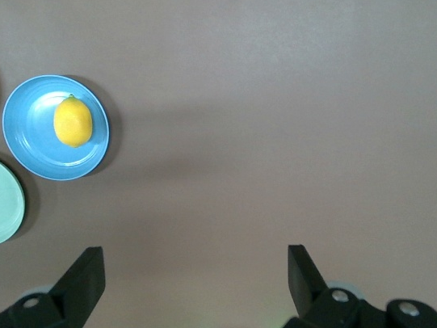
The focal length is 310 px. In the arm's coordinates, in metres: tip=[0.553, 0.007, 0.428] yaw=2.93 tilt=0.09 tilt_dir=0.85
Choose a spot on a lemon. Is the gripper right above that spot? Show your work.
Lemon: at (73, 120)
Where the gripper would land: (220, 122)
Offset right in the image ≈ -0.246 m
Offset up in the image ≈ 0.015 m
Image right, in the arm's axes = (cos(yaw), sin(yaw)) = (cos(2.93), sin(2.93)) = (-0.978, 0.210)
Image up, in the arm's axes = (-sin(yaw), cos(yaw)) = (-0.210, -0.978)
Move = offset right × image right + offset up × image up = -0.246 × (-0.978, 0.210) + 0.015 × (-0.210, -0.978) = (0.237, -0.066) m
Goal = tip + move = (0.553, 0.007) + (0.237, -0.066) = (0.790, -0.059) m
Length of the move = √(0.237² + (-0.066)²) = 0.246 m
Lined up (within 0.02 m)? 0.246 ≥ 0.02, so no
